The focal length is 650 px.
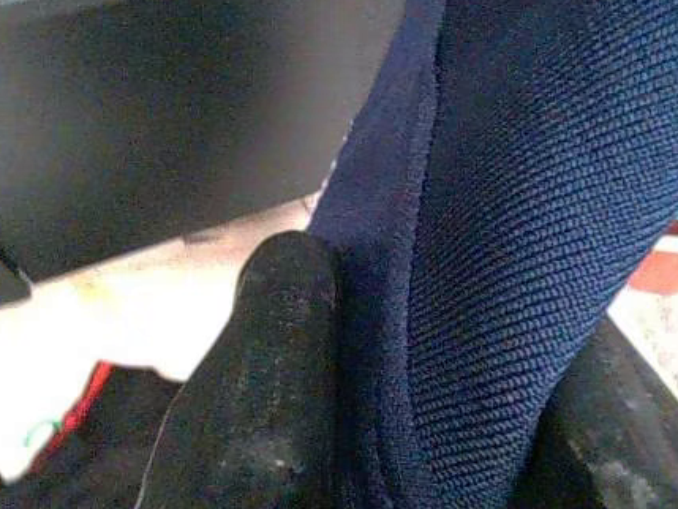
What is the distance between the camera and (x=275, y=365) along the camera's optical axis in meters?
0.065

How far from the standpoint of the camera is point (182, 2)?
0.384 metres

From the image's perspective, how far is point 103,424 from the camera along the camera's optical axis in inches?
31.39

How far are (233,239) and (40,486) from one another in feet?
1.235

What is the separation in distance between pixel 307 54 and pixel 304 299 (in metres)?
0.427

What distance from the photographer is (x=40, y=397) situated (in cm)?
80.6

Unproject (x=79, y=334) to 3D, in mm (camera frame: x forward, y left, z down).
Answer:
(841, 332, 102)

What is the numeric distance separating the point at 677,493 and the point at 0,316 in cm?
91.8

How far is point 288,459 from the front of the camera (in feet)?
0.196

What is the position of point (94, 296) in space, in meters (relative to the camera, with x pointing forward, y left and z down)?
(0.863, 0.323, 0.054)

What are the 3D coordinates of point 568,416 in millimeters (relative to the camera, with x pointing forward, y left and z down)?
(65, -23, 16)

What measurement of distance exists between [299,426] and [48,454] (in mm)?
824

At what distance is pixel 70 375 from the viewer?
32.23 inches

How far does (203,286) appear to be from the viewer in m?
0.874

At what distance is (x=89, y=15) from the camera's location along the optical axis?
376mm

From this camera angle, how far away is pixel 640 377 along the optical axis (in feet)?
0.211
